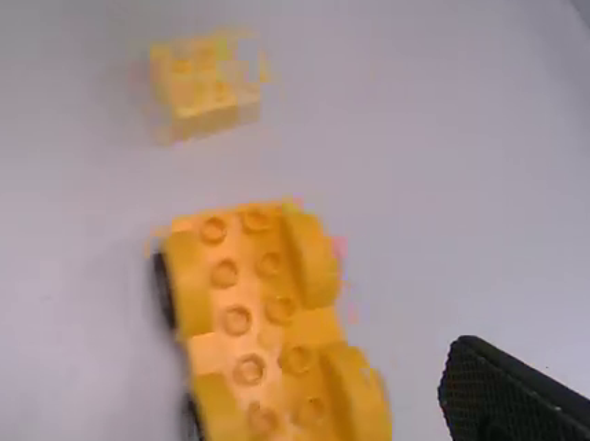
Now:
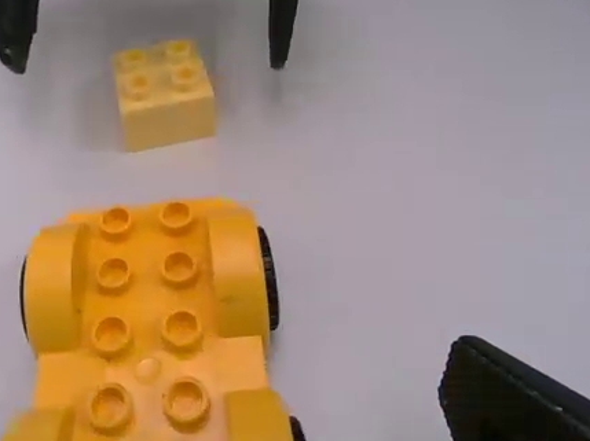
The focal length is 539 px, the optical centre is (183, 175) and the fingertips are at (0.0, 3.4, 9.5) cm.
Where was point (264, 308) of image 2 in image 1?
[335, 287]
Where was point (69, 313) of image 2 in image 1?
[206, 305]
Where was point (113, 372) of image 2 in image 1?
[243, 344]
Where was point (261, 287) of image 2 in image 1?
[332, 273]
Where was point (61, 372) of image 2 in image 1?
[208, 347]
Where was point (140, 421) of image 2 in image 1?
[269, 374]
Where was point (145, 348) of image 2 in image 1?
[260, 324]
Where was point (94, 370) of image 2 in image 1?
[230, 343]
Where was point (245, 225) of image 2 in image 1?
[314, 227]
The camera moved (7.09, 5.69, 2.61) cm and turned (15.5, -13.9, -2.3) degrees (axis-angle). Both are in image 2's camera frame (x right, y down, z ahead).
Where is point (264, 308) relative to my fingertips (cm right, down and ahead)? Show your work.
Match in image 1: (335, 287)
Lens distortion: small
With the camera's turn undone = (335, 287) rotated by (-15.5, 13.9, 2.3) degrees = (508, 488)
Parallax in x = 508 - 264 = 244 px
Pixels from centre = 508 - 183 = 325 px
Depth = (focal length * move right - pixels from centre * move ahead) / parallax = (539 * 7.09 - 325 * 2.61) / 244 = (3821.51 - 848.25) / 244 = 2973.26 / 244 = 12.2 cm
Right of the camera = (x - centre x) * depth / focal length = (264 - 183) * 12.2 / 539 = 1.8 cm
Down from the camera = (y - centre y) * depth / focal length = (308 - 175) * 12.2 / 539 = 3.0 cm
From the fingertips = (right, down, depth) - fingertips = (1.8, 3.0, 12.2) - (0.0, 3.4, 9.5) = (1.8, -0.4, 2.7) cm
If I closed now, would that point be between the fingertips? no
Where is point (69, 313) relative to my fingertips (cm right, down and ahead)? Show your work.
Match in image 1: (206, 305)
Lens distortion: small
With the camera's turn undone = (206, 305) rotated by (-15.5, 13.9, 2.3) degrees = (343, 489)
Parallax in x = 343 - 69 = 274 px
Pixels from centre = 343 - 183 = 160 px
Depth = (focal length * move right - pixels from centre * move ahead) / parallax = (539 * 7.09 - 160 * 2.61) / 274 = (3821.51 - 417.6) / 274 = 3403.91 / 274 = 12.4 cm
Right of the camera = (x - centre x) * depth / focal length = (69 - 183) * 12.4 / 539 = -2.6 cm
Down from the camera = (y - centre y) * depth / focal length = (313 - 175) * 12.4 / 539 = 3.2 cm
From the fingertips = (right, down, depth) - fingertips = (-2.6, 3.2, 12.4) - (0.0, 3.4, 9.5) = (-2.6, -0.2, 2.9) cm
If I closed now, would that point be between the fingertips? no
